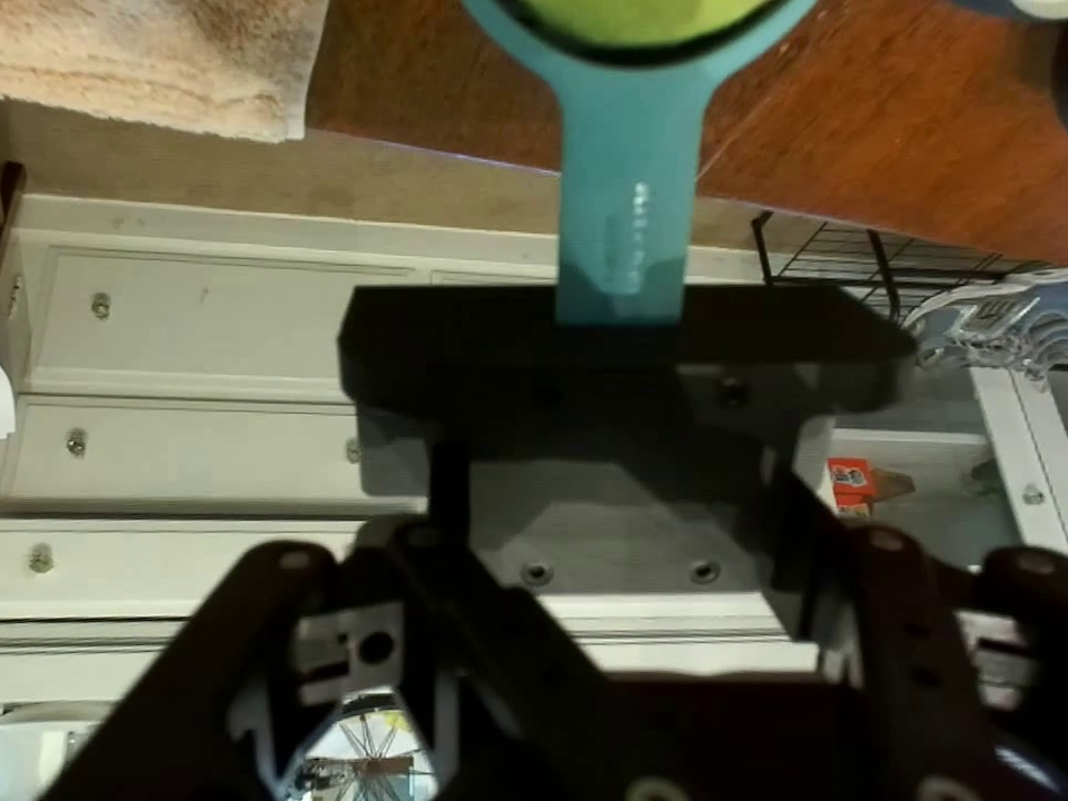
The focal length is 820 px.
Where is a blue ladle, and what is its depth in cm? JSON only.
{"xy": [634, 92], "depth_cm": 12.4}
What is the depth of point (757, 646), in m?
1.30
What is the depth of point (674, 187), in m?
0.13
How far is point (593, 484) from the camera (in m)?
0.14
